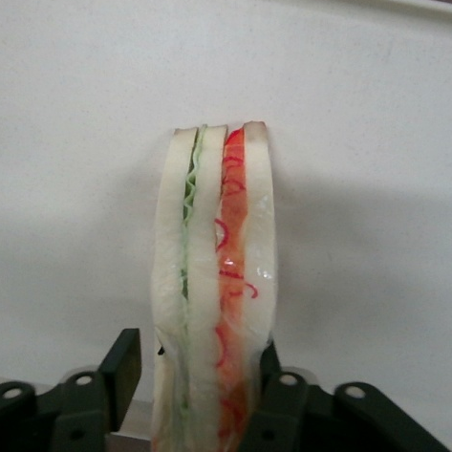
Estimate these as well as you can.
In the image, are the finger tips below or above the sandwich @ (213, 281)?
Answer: below
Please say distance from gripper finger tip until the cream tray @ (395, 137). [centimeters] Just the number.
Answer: 13.9
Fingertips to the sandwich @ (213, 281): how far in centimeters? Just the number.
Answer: 4.3
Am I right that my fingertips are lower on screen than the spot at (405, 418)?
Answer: no
